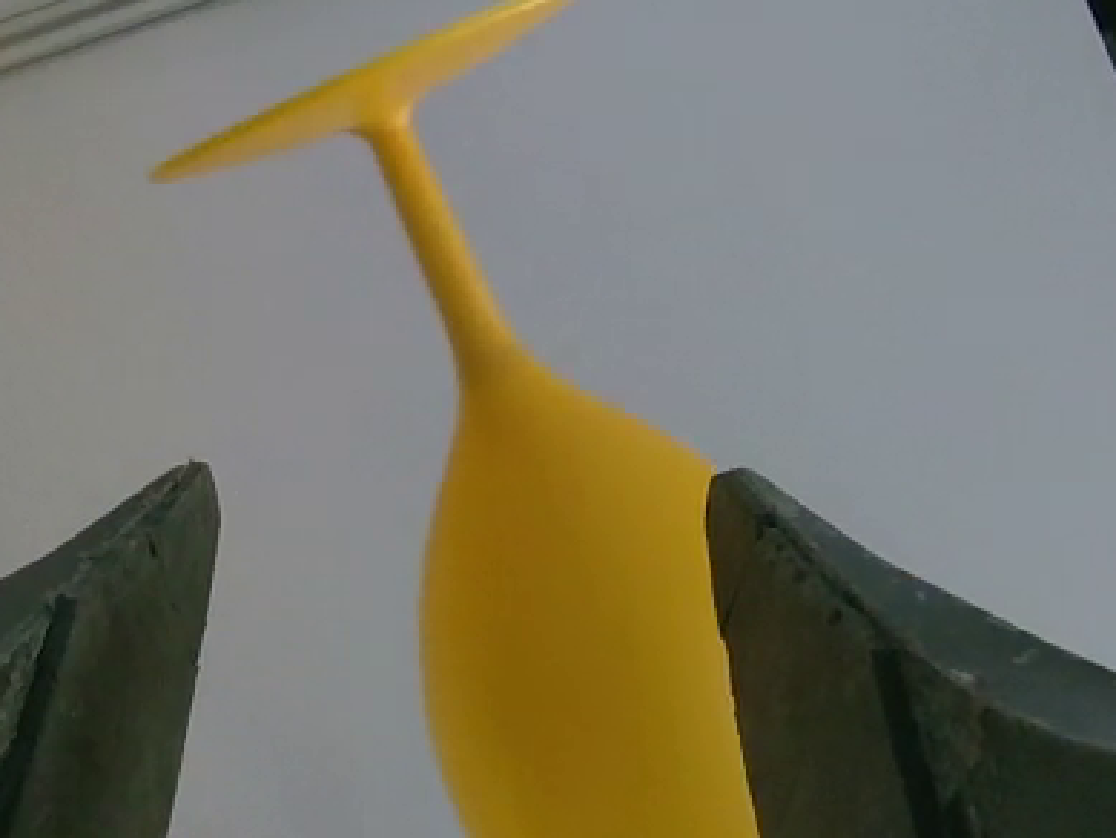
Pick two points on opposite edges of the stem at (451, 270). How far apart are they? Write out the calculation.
Physical size ≈ 4.2 cm
Edge pixels: (391, 119), (488, 361)
Apparent size = √((488 - 391)² + (361 - 119)²) = 261 px
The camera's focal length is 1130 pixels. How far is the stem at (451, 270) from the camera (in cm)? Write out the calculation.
Distance from the camera = focal length × physical size / apparent size = 1130 × 4.2 / 261 = 18.2 cm
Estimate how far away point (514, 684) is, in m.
0.17
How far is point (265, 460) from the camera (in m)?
0.80
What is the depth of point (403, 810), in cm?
78.1
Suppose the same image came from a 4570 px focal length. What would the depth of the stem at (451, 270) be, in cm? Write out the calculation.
Distance from the camera = focal length × physical size / apparent size = 4570 × 4.2 / 261 = 73.5 cm
